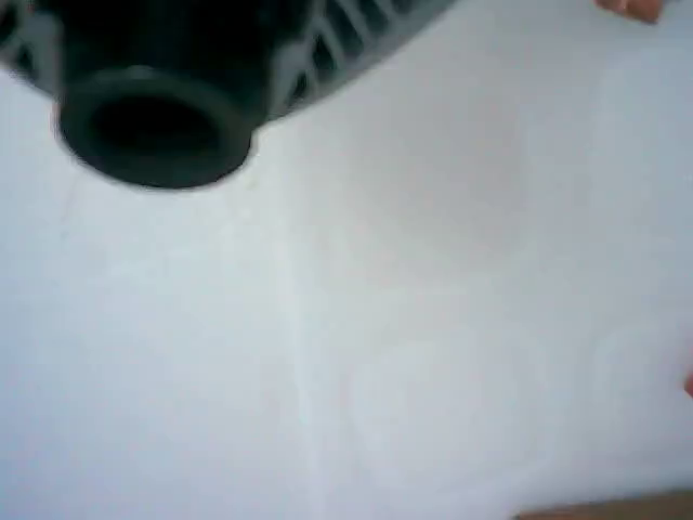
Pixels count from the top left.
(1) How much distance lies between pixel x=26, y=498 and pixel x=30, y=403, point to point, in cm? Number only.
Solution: 4.5
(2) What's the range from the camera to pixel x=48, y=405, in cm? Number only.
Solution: 25.1
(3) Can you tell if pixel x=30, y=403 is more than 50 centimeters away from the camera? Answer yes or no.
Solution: no
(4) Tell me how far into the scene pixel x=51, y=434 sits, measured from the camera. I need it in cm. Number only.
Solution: 24.5
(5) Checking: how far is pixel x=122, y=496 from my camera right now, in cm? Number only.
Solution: 23.0
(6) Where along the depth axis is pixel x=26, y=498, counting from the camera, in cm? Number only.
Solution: 23.2
